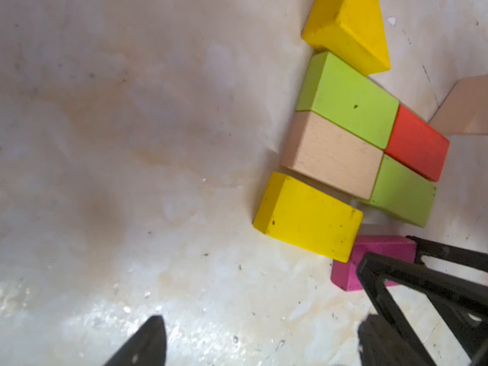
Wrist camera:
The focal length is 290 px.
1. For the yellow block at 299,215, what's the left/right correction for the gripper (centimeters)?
1.9 cm right or so.
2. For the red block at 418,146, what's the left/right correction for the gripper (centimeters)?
10.1 cm right or so.
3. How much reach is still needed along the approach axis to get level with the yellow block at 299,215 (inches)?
2.4 in.
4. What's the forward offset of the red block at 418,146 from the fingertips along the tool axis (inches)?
It's 4.4 in.
